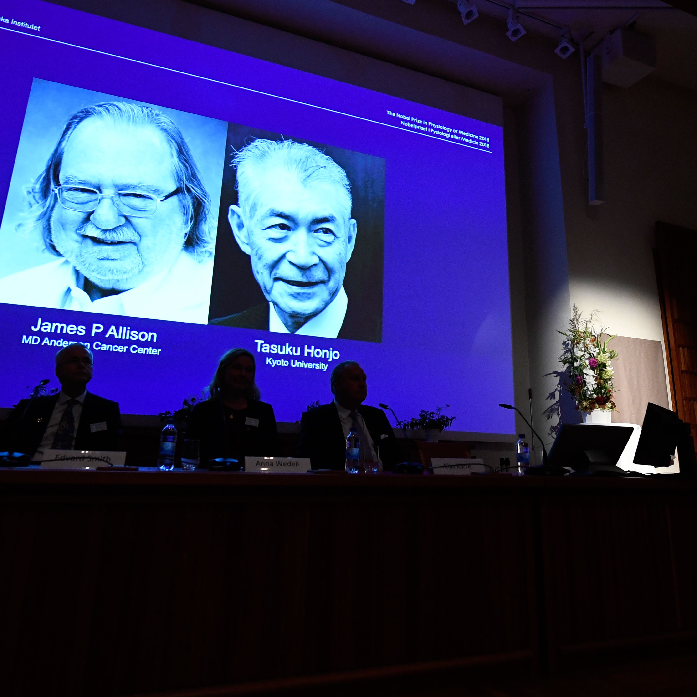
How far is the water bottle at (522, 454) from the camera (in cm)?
244.9
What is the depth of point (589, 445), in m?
2.230
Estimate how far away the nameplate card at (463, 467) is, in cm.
205.9
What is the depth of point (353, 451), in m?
1.994
